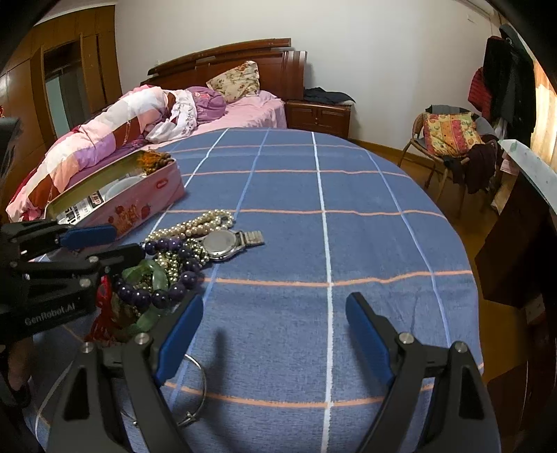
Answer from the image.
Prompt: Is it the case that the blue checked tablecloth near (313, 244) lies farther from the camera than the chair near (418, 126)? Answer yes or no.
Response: no

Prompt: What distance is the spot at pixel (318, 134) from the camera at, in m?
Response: 0.382 meters

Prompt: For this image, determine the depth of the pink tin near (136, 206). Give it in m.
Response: 0.207 meters

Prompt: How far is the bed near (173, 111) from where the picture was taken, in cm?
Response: 94.8 centimeters

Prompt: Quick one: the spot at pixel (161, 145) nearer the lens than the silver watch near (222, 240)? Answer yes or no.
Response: no

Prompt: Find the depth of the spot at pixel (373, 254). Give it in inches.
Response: 6.7 inches

